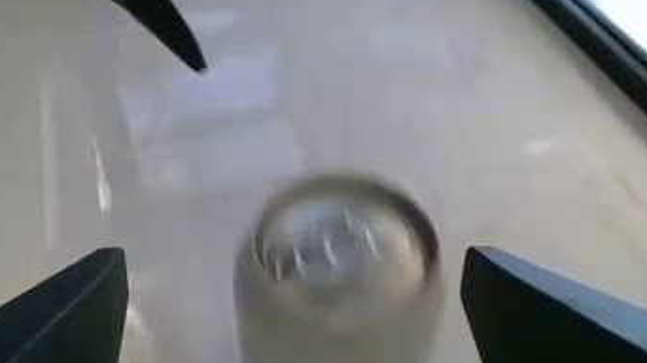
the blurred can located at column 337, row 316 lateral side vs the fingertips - Right
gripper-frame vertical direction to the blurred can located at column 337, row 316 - Down
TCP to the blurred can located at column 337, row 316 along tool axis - 0.050 metres
